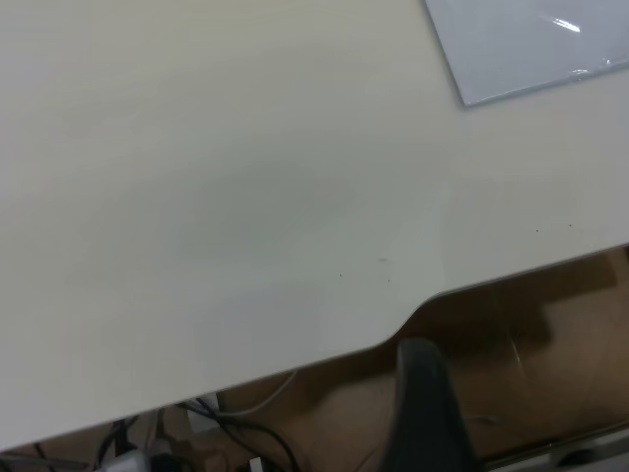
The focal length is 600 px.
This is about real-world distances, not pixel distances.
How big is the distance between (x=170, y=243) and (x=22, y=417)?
0.521 feet

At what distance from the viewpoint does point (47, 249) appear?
1.529 feet

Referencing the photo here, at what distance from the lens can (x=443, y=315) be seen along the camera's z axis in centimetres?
127.9

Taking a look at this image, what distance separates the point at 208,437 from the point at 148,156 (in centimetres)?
87.8

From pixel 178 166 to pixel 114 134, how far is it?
0.059 m

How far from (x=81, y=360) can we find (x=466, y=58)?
38.6 centimetres

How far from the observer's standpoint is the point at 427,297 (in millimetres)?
450

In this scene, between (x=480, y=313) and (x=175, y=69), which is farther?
(x=480, y=313)

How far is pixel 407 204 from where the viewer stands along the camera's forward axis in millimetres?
472

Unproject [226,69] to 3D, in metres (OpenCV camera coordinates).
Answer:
(-0.073, -0.139, 0.508)

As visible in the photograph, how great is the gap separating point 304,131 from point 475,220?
0.504 feet

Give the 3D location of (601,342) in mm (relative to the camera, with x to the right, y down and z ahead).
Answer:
(603, 223, 1270)

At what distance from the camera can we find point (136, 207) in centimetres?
47.5

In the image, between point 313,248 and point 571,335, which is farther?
point 571,335

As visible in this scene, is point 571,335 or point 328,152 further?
point 571,335

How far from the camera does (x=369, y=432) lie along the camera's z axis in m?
1.235

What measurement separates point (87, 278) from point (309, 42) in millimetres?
262

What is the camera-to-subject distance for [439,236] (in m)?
0.464

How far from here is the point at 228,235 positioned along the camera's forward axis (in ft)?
1.532

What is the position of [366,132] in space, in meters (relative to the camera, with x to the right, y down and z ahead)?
(0.042, -0.084, 0.490)

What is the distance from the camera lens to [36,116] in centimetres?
49.8
